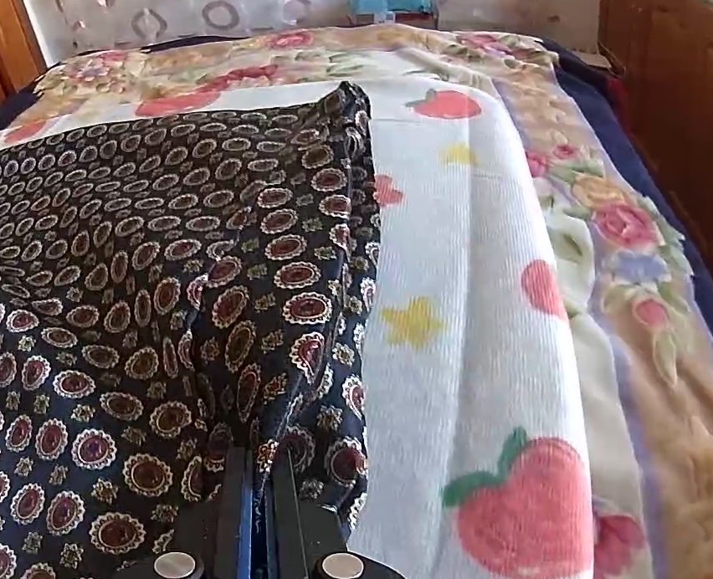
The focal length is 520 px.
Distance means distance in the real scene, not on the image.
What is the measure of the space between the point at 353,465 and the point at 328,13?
6.799 feet

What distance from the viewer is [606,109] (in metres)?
1.070

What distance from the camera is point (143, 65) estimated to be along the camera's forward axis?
132.6cm

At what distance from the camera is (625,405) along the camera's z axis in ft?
1.535

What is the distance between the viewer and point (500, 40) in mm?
1350

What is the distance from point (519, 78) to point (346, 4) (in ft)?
3.289

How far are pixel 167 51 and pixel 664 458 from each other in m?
1.545

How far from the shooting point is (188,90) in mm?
1178

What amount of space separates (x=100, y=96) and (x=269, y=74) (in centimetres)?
43.4

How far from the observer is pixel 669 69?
1382 millimetres

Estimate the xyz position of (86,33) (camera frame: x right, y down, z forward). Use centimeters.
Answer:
(-110.9, -116.1, 191.3)

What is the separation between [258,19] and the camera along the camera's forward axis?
189.9 cm

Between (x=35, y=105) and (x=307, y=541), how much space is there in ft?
4.713

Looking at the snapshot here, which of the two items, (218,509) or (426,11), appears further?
(426,11)

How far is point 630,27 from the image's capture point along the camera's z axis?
157.8 centimetres

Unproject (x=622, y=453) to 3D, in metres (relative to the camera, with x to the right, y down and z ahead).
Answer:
(0.253, 0.142, 0.433)

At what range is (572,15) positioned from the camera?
1.800 m

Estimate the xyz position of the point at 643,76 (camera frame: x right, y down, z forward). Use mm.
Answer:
(1031, -751, 1551)

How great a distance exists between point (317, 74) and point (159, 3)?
116.0cm
